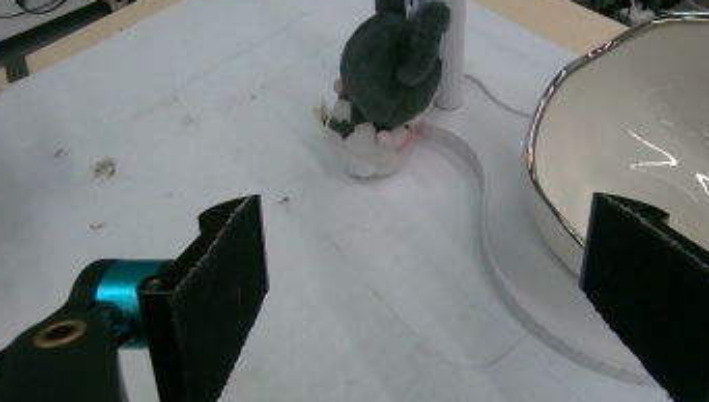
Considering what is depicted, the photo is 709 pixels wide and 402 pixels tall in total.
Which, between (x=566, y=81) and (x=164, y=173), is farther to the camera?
(x=164, y=173)

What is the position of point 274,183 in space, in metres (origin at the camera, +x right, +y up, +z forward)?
(-0.055, 0.012, 0.316)

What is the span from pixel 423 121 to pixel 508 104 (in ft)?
0.204

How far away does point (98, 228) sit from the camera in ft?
1.053

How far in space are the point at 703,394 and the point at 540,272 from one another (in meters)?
0.170

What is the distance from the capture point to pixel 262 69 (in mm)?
393

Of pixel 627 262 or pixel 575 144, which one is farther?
pixel 575 144

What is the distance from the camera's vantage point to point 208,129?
360 millimetres

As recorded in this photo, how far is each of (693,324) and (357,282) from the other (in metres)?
0.200

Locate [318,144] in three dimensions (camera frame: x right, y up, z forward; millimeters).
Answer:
(-26, 41, 330)

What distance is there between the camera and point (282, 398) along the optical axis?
23.1 cm

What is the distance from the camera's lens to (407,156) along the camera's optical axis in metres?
0.308

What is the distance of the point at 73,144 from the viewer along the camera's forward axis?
379 mm

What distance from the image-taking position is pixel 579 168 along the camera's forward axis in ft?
0.784

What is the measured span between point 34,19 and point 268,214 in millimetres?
1826

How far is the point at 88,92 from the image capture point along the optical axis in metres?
0.417

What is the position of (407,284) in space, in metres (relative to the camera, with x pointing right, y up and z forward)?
(0.030, -0.048, 0.255)

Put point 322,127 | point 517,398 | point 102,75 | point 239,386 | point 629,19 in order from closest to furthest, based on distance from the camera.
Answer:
point 517,398 < point 239,386 < point 322,127 < point 102,75 < point 629,19

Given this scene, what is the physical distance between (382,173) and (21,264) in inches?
9.98

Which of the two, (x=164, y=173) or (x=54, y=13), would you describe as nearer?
(x=164, y=173)

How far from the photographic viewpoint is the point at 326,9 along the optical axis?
16.87 inches

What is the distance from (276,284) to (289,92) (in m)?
0.171

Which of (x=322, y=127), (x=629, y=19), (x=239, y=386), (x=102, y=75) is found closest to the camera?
(x=239, y=386)
